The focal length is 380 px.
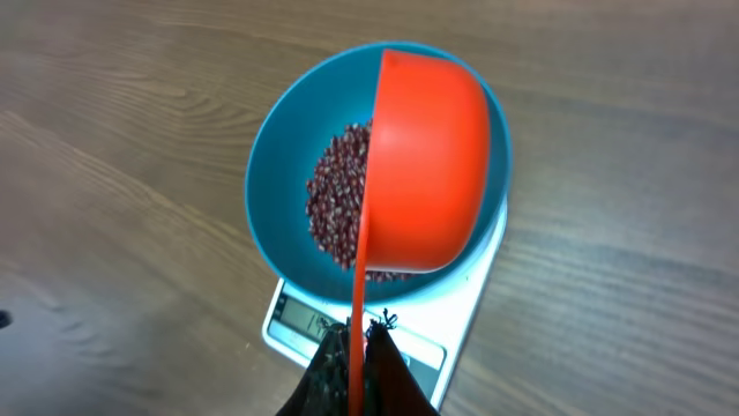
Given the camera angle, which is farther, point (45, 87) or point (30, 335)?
point (45, 87)

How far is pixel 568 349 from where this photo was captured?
0.820 feet

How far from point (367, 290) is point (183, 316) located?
217 mm

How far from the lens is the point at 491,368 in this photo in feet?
0.861

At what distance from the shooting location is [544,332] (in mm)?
258

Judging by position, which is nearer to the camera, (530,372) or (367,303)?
(367,303)

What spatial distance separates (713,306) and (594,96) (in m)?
0.164

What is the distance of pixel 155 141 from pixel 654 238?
1.629ft

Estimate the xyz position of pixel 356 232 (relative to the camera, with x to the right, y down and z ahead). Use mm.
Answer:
(-7, 19, 263)

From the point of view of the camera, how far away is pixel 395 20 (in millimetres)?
376

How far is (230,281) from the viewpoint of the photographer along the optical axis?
1.161 ft

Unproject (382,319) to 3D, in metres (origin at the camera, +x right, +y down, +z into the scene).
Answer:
(0.012, 0.083, 0.275)

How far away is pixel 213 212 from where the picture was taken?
0.384 metres

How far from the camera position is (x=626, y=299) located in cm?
24.7

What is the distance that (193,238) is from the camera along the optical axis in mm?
384

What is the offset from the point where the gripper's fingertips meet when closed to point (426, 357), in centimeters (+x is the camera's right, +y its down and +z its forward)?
(4.2, 7.0, 16.4)

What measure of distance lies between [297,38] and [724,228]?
40.6 cm

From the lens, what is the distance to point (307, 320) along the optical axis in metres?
0.299

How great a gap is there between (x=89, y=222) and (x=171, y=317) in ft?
0.601

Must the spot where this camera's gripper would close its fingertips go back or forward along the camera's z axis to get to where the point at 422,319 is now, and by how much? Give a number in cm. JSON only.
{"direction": "forward", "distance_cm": 17.0}

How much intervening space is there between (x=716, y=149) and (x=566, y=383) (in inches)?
7.42

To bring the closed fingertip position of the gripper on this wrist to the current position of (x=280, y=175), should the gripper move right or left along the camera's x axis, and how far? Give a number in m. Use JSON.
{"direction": "left", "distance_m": 0.063}

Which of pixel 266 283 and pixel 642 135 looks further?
pixel 266 283

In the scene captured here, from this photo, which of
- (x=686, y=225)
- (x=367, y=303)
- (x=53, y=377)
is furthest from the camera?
(x=53, y=377)

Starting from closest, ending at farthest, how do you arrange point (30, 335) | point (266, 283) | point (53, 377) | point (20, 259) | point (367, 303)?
point (367, 303) → point (266, 283) → point (53, 377) → point (30, 335) → point (20, 259)

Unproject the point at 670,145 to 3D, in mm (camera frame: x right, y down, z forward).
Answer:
(215, -43, 263)

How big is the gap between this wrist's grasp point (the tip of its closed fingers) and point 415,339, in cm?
18.3
